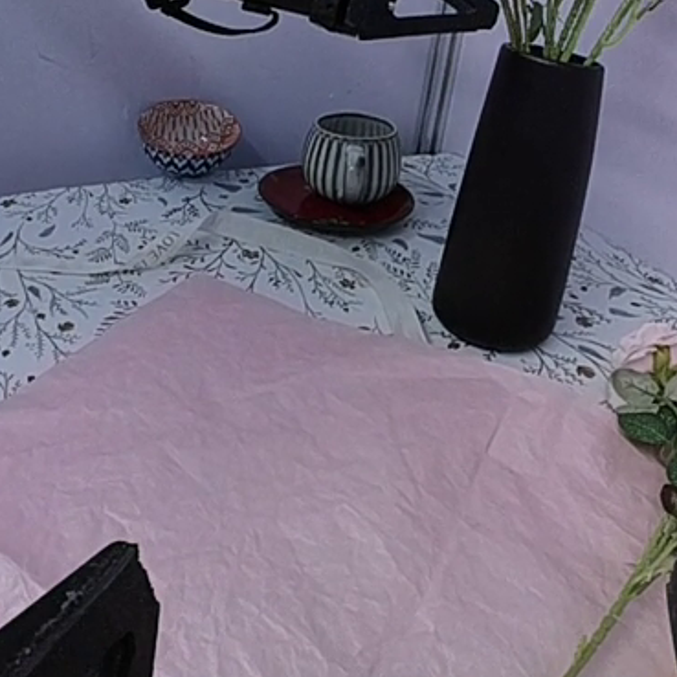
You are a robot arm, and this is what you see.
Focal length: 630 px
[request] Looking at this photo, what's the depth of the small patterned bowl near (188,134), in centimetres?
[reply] Around 64.2 cm
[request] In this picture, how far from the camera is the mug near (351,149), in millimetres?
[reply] Around 576 mm
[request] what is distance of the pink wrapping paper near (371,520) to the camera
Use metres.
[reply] Around 0.299 m
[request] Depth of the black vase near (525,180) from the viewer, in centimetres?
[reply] Around 39.9 cm
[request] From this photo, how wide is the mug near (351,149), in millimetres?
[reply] Around 96 mm
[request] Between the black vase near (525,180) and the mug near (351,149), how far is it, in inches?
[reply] Around 8.8 in
